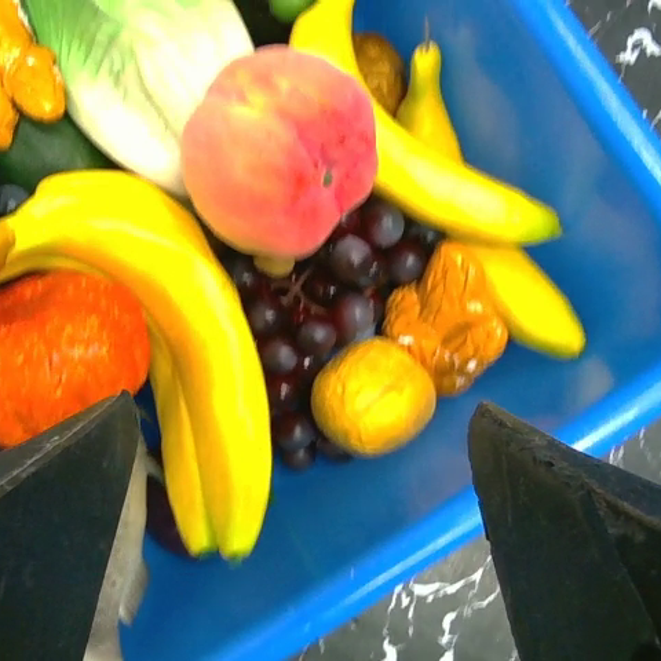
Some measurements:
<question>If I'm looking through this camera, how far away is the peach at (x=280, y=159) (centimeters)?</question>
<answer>20.7 centimeters</answer>
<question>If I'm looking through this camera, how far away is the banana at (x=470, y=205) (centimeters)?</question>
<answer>27.0 centimeters</answer>
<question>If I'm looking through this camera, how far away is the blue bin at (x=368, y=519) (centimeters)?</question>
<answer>25.1 centimeters</answer>
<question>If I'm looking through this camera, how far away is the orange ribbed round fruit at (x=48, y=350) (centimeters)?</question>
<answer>21.1 centimeters</answer>
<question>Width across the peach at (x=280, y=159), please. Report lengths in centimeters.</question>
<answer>7.2 centimeters</answer>
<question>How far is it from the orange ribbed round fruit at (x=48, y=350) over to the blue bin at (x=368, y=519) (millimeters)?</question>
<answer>144 millimeters</answer>
